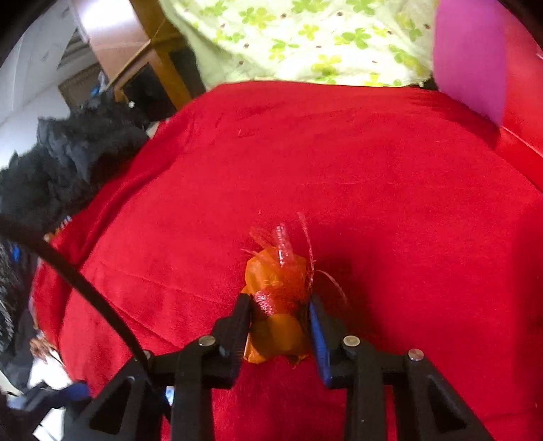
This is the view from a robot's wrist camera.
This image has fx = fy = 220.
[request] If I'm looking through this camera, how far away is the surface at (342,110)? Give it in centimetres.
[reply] 34
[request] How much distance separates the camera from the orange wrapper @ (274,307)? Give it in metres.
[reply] 0.10
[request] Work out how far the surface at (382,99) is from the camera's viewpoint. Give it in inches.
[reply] 14
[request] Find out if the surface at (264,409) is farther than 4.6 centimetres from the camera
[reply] yes
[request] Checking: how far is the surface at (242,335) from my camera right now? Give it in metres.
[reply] 0.08
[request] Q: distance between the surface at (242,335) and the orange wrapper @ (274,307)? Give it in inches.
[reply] 1
